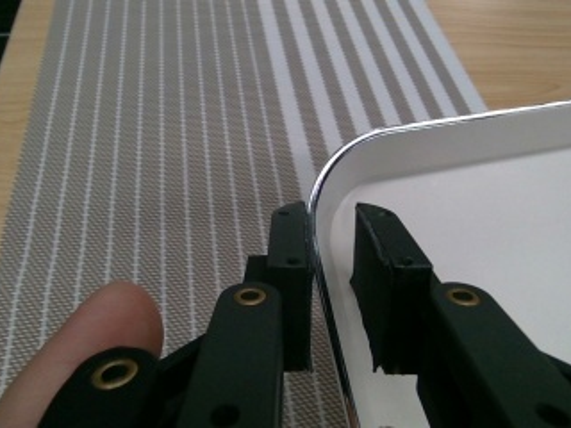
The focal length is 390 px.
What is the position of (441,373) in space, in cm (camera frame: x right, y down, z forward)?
(2.8, 2.8, 6.8)

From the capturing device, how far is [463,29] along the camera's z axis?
1.064ft

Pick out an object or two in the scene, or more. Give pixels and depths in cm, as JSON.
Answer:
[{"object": "tray", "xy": [527, 223], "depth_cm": 15.7}]

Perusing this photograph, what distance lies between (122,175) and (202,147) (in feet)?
0.155

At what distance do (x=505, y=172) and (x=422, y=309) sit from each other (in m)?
0.122

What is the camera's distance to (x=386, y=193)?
0.531 ft

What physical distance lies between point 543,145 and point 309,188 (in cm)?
11.6

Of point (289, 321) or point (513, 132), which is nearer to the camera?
point (289, 321)

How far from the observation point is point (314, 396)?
16.7 cm

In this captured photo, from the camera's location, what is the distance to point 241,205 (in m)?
0.213

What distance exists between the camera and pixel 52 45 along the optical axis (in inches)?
10.33

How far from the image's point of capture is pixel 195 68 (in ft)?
0.868

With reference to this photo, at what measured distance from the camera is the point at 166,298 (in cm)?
18.3

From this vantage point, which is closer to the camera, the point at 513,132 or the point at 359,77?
the point at 513,132

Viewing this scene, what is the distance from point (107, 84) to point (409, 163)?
0.645ft

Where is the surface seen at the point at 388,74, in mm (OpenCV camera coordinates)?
(76, -103, 282)

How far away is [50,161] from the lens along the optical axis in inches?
8.51
